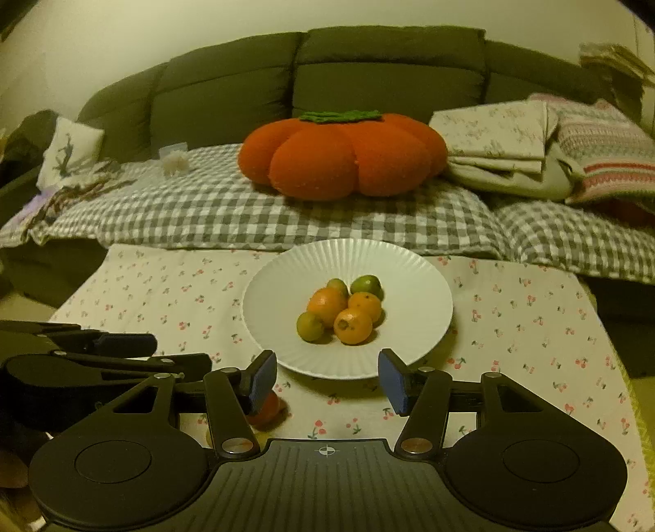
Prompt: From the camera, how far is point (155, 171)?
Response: approximately 75.9 centimetres

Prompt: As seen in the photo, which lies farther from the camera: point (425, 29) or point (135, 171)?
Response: point (135, 171)

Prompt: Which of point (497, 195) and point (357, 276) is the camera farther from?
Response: point (497, 195)

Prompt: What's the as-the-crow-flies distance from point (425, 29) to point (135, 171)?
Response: approximately 101.4 centimetres

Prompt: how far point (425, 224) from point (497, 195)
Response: approximately 25.8 centimetres

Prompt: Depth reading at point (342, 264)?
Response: approximately 37.1 centimetres

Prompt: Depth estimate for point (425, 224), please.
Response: approximately 41.1 centimetres

